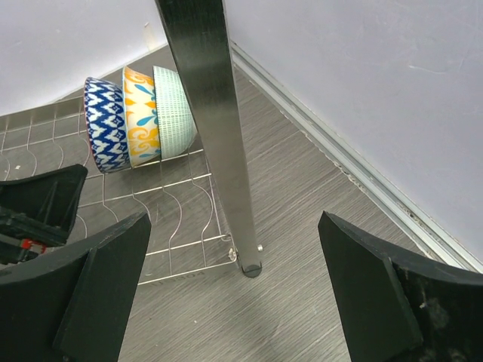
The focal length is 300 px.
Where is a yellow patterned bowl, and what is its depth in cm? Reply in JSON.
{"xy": [138, 86], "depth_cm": 31.9}
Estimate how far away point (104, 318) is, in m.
0.102
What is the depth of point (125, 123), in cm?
31.0
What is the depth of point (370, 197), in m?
0.380
